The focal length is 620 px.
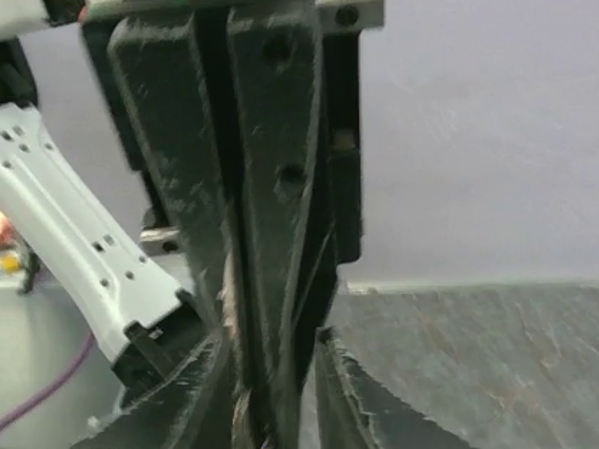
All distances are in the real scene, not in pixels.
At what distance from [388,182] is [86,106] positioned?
34.5 centimetres

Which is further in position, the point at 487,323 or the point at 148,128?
the point at 487,323

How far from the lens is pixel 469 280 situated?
776mm

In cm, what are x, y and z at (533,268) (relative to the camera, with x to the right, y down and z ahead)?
(28.5, 5.5, 76.3)

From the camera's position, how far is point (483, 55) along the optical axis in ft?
2.103

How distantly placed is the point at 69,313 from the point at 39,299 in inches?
2.25

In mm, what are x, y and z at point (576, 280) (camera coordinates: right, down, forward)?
(303, 62, 684)

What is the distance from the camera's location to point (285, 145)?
0.158 m

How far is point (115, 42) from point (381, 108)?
0.547m

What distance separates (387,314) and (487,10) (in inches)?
12.44

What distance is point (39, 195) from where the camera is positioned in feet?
1.388

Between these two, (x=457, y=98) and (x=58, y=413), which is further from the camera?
(x=457, y=98)

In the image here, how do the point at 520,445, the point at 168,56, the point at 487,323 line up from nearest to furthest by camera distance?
the point at 168,56
the point at 520,445
the point at 487,323

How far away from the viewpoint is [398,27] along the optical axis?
63.1 centimetres

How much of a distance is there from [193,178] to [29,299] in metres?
0.638

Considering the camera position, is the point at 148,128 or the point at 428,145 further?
the point at 428,145

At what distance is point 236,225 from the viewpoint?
6.49 inches

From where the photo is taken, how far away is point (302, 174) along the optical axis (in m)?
0.162

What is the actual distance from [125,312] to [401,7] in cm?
40.3

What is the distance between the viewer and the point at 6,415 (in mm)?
558

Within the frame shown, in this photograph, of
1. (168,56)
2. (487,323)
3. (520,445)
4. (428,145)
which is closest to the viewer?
(168,56)

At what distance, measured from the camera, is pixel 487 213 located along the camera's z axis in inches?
28.73

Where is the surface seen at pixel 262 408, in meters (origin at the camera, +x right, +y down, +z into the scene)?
(-0.010, 0.049, 0.163)
